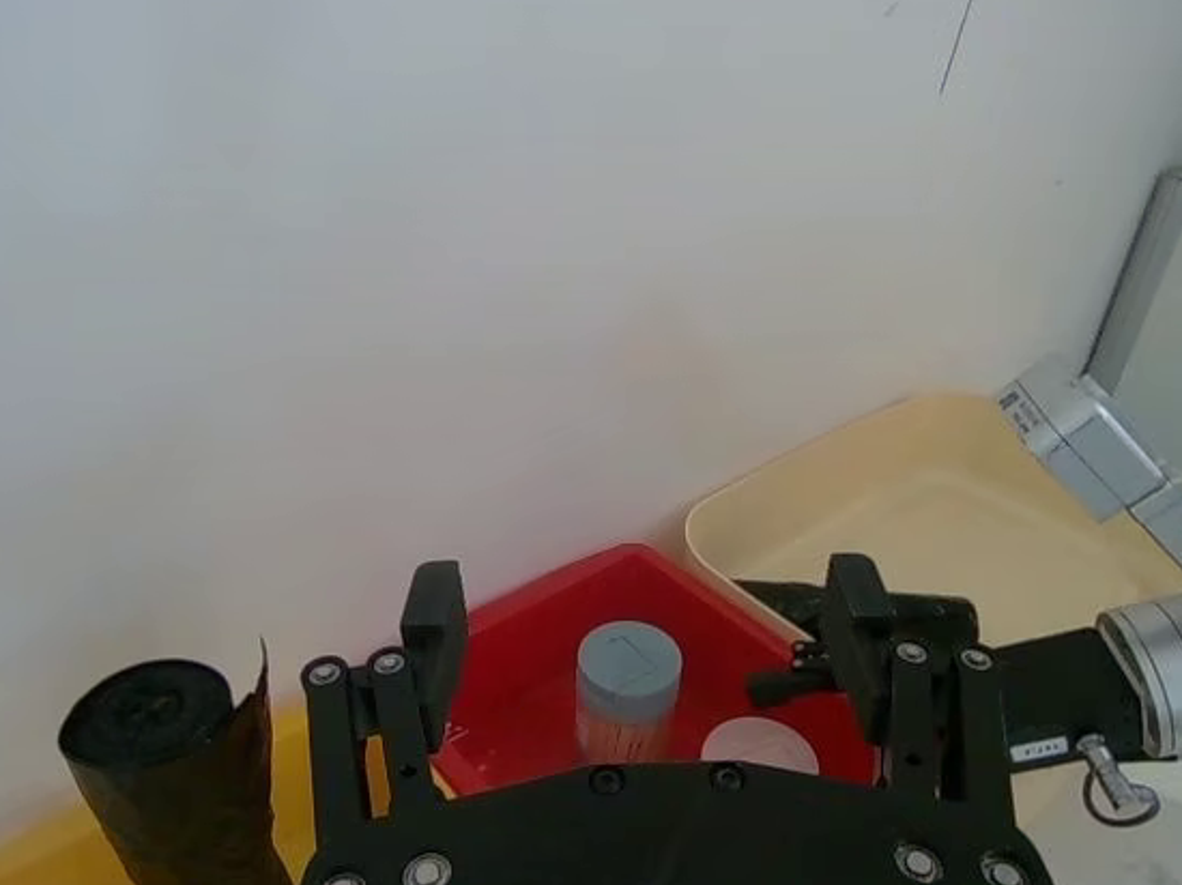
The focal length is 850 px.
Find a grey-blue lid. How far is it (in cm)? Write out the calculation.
Pixel: (630, 660)
Edges: (579, 668), (680, 676)
Apparent span = sqrt((680 - 579)**2 + (676 - 668)**2) = 101 px
Real span ~ 4.8 cm
Distance from the camera = focal length * real span / apparent span = 850 * 4.8 / 101 = 40.4 cm
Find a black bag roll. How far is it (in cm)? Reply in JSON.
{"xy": [166, 759], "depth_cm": 24.2}
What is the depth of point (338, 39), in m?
0.291
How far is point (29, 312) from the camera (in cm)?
25.8
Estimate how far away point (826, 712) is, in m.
0.441
